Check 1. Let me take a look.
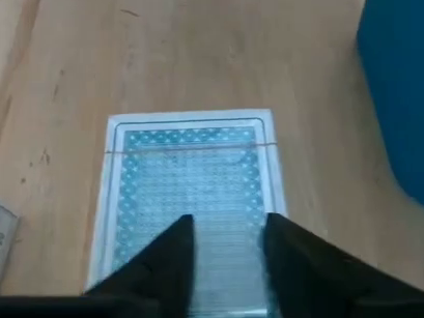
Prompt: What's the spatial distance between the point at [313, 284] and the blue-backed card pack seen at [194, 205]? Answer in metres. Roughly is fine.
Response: Close to 0.06 m.

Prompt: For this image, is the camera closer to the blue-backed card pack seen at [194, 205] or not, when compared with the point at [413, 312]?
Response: No.

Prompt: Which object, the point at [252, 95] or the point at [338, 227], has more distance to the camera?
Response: My answer is the point at [252, 95].

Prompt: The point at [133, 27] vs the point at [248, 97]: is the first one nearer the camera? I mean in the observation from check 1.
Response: No.

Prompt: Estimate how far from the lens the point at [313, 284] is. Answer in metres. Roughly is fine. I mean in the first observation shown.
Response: Estimated at 0.07 m.

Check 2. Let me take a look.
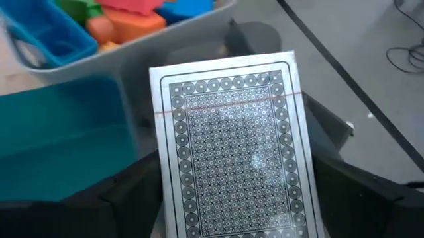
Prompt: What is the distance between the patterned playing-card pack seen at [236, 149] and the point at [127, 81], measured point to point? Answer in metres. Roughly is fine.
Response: About 0.11 m, straight-line.

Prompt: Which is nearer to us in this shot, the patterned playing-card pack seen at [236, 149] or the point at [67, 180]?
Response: Looks like the patterned playing-card pack seen at [236, 149].

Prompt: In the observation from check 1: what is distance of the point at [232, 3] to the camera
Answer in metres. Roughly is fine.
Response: Close to 0.19 m.

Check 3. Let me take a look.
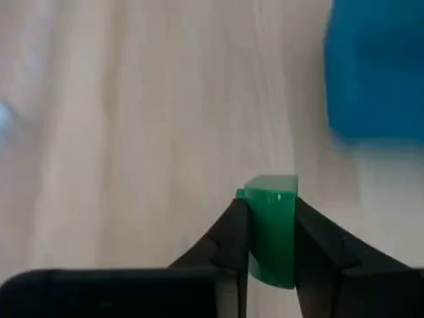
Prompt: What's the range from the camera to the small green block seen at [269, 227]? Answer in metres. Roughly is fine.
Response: The camera is 0.09 m from the small green block seen at [269, 227].

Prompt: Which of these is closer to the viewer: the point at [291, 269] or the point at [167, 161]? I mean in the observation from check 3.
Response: That would be the point at [291, 269].

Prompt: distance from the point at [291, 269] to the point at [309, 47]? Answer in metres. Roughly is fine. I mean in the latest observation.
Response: Just about 0.20 m.

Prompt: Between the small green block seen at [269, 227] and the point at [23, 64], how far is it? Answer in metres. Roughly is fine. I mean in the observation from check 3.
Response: I get 0.25 m.

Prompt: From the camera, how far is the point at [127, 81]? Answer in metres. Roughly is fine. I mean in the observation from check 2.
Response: Its depth is about 0.16 m.

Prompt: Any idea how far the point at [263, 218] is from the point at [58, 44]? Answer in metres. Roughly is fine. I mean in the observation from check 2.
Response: It comes to 0.18 m.

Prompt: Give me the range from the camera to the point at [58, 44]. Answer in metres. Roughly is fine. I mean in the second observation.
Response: Approximately 0.16 m.

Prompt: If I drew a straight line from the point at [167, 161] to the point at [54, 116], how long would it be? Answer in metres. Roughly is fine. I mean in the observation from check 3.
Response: 0.10 m or so.

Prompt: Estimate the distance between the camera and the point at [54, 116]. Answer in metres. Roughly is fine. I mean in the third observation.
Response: The depth is 0.23 m.

